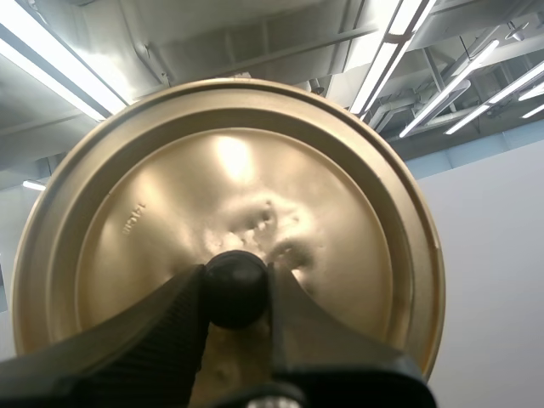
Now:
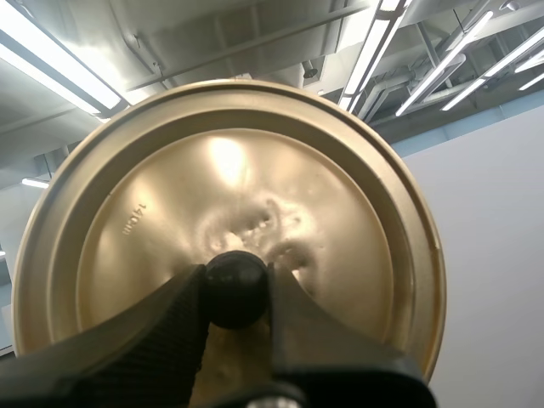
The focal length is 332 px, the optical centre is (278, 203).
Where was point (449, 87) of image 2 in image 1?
[453, 111]
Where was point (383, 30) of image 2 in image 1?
[391, 52]
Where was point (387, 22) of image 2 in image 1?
[395, 45]
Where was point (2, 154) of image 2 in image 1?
[5, 155]
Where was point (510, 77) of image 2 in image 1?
[513, 105]
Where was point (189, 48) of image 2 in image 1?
[199, 61]
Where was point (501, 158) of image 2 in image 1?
[513, 186]
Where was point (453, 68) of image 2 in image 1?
[458, 93]
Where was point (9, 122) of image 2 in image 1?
[15, 125]
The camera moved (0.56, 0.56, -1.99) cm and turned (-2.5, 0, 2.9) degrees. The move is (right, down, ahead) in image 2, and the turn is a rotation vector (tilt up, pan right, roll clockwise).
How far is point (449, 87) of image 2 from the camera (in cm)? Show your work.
Same point in image 1: (453, 111)
Lens distortion: small
Without the rotation = (453, 111) rotated by (2.5, 0, -2.9) degrees = (450, 86)
Parallax in x = 450 - 449 = 1 px, too small to triangulate
Estimated depth ≈ 484.9 cm
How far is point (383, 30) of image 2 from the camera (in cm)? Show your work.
Same point in image 1: (391, 52)
Lens distortion: small
Without the rotation = (391, 52) rotated by (2.5, 0, -2.9) degrees = (385, 28)
Parallax in x = 385 - 383 = 2 px, too small to triangulate
Estimated depth ≈ 240.1 cm
